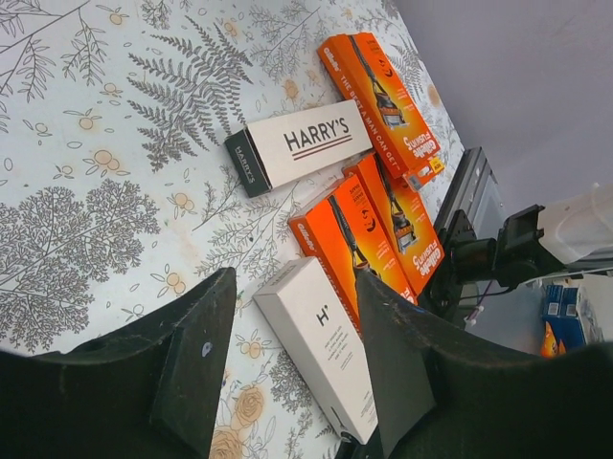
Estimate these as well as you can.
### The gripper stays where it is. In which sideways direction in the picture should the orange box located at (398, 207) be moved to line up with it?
Left.

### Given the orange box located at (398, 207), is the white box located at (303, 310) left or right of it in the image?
Left.

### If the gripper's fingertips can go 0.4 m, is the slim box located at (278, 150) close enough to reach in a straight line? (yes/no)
Yes.

